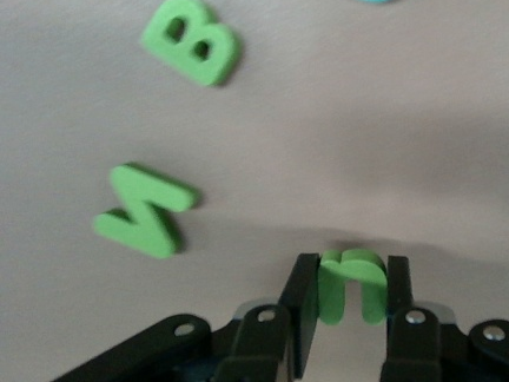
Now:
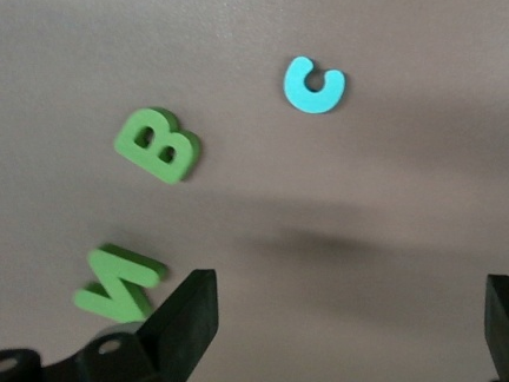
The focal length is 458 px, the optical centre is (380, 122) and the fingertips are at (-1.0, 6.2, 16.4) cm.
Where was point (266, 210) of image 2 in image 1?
[315, 120]
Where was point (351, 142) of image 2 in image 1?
[420, 35]
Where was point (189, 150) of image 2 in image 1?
[226, 46]
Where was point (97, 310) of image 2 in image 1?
[120, 238]
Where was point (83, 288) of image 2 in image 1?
[104, 213]
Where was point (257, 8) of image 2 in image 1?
out of view
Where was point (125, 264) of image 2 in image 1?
[152, 186]
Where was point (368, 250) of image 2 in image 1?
[439, 169]
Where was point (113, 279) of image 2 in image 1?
[139, 202]
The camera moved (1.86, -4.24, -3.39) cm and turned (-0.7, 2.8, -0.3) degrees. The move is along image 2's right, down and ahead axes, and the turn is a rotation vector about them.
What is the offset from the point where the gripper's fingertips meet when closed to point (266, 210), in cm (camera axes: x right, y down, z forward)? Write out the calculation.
In image 1: (315, 120)
Lens distortion: small
Without the rotation = (315, 120) rotated by (0.7, -2.8, 0.3) degrees = (292, 114)
Parallax in y = 114 − 210 = -96 px
Pixels from centre = 114 − 122 = -8 px
Depth = (focal length × move down − pixels from centre × move ahead) ÷ parallax = (458 × (-4.24) − (-8) × (-3.39)) ÷ (-96) = (-1941.92 − 27.12) ÷ (-96) = -1969.04 ÷ (-96) = 20.5 cm
Right of the camera = (x − centre x) × depth ÷ focal length = (266 − 380) × 20.5 ÷ 458 = -5.1 cm
Down from the camera = (y − centre y) × depth ÷ focal length = (210 − 122) × 20.5 ÷ 458 = 3.9 cm
Offset = (right, down, depth) − fingertips = (-5.1, 3.9, 20.5) − (-1.0, 6.2, 16.4) = (-4.1, -2.3, 4.1) cm
If I closed now, would that point be between the fingertips? no
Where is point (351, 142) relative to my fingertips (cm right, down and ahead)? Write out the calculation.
In image 1: (420, 35)
Lens distortion: small
Without the rotation = (420, 35) rotated by (0.7, -2.8, 0.3) degrees = (398, 30)
Parallax in y = 30 − 142 = -112 px
Pixels from centre = 30 − 122 = -92 px
Depth = (focal length × move down − pixels from centre × move ahead) ÷ parallax = (458 × (-4.24) − (-92) × (-3.39)) ÷ (-112) = (-1941.92 − 311.88) ÷ (-112) = -2253.8 ÷ (-112) = 20.1 cm
Right of the camera = (x − centre x) × depth ÷ focal length = (351 − 380) × 20.1 ÷ 458 = -1.3 cm
Down from the camera = (y − centre y) × depth ÷ focal length = (142 − 122) × 20.1 ÷ 458 = 0.9 cm
Offset = (right, down, depth) − fingertips = (-1.3, 0.9, 20.1) − (-1.0, 6.2, 16.4) = (-0.3, -5.3, 3.7) cm
If I closed now, would that point be between the fingertips? no
